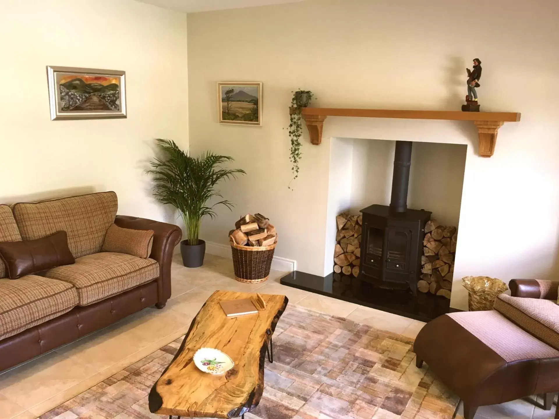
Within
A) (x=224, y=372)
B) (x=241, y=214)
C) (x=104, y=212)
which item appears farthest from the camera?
(x=241, y=214)

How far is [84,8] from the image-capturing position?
3922mm

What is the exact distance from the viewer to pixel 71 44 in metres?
3.87

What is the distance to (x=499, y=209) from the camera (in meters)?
3.53

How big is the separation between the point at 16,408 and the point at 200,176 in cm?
254

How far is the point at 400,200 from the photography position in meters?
4.10

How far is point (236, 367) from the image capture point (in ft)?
7.29

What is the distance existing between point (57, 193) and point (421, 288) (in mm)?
3245

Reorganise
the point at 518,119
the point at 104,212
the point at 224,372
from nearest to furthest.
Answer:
the point at 224,372 < the point at 518,119 < the point at 104,212

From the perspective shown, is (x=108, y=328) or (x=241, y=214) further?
(x=241, y=214)

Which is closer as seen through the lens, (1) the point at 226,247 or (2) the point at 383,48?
(2) the point at 383,48

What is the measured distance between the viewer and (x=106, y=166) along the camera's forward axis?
431 centimetres

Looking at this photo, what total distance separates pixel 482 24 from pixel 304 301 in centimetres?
255

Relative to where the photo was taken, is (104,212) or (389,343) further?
(104,212)

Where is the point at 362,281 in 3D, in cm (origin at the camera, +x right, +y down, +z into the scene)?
(77, 67, 439)

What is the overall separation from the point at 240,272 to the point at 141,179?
1378 millimetres

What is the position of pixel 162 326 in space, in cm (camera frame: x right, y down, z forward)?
(-88, 88, 354)

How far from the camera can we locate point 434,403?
2.67 metres

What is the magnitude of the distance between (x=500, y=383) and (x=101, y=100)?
372 centimetres

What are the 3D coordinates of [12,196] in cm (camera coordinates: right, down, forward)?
(-206, -10, 362)

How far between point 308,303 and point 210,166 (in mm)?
1653

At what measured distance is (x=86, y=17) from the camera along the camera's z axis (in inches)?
155

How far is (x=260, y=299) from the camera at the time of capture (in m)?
2.94
